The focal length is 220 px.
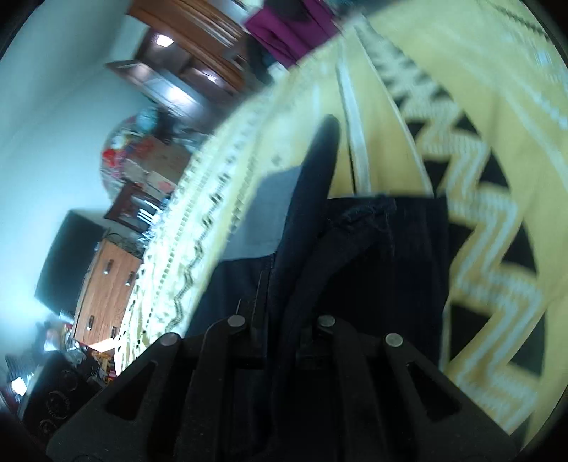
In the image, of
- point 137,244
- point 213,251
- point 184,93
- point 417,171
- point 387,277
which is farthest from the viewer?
point 184,93

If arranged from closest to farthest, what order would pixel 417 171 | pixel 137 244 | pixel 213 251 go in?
pixel 417 171 → pixel 213 251 → pixel 137 244

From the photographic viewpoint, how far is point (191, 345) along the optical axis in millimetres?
68

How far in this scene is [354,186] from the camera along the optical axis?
0.749ft

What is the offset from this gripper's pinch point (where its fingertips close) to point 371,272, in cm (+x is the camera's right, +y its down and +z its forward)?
(6.6, -0.2, 1.9)

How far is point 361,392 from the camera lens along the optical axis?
43 mm

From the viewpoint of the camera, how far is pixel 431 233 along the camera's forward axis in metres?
0.140

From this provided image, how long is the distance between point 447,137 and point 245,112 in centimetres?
92.9

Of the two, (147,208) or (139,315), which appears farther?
(147,208)

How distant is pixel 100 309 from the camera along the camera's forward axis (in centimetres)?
101.9

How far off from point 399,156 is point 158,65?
319.6cm

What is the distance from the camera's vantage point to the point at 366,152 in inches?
9.40

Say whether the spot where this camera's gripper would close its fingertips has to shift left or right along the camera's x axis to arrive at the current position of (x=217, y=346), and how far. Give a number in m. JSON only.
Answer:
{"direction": "left", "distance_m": 0.022}

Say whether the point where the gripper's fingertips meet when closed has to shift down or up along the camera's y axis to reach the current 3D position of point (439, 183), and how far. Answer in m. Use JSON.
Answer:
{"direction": "up", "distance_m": 0.073}

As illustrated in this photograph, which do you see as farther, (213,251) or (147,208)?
(147,208)

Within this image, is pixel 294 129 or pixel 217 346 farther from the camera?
pixel 294 129

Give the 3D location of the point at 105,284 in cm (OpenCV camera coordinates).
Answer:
(-117.9, 40.2, 109.7)

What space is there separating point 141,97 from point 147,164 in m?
1.333

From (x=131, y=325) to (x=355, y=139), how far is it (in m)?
0.852

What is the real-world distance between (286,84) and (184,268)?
72.9 cm

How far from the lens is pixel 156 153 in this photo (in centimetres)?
164.4

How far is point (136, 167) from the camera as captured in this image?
4.935 feet

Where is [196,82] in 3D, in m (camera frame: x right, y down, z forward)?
(-1.077, -1.847, 2.230)

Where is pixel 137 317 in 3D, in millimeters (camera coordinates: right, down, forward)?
(-474, 307, 567)

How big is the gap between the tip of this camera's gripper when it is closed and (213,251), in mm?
296

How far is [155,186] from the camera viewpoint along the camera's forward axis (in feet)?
5.346

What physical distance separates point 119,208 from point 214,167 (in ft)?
4.803
